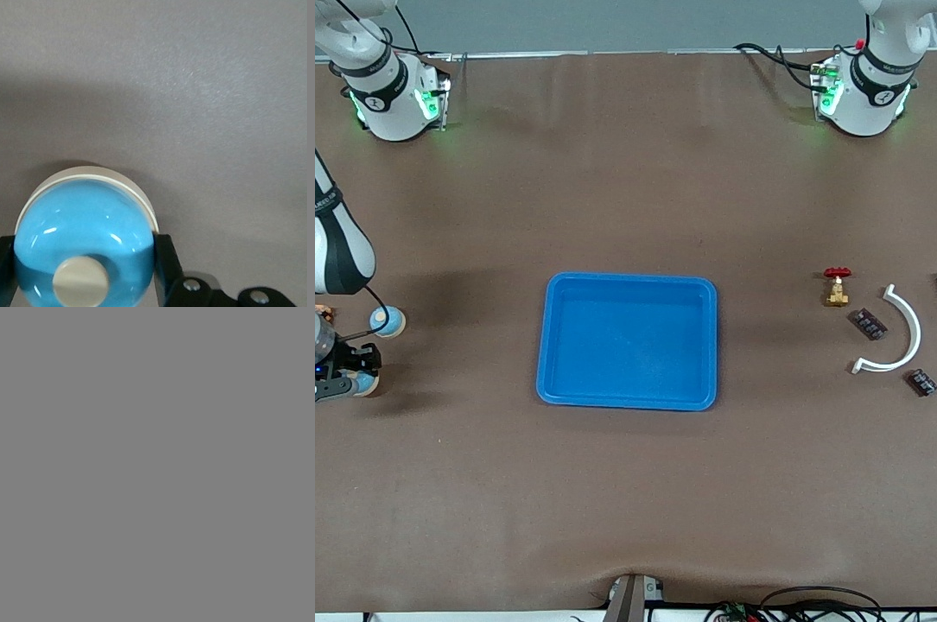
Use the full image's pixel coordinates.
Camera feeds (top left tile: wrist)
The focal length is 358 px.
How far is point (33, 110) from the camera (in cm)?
17.3
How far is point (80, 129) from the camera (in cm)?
17.4
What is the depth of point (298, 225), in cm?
17.9
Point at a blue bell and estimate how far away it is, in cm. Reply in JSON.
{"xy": [84, 257], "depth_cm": 12.4}
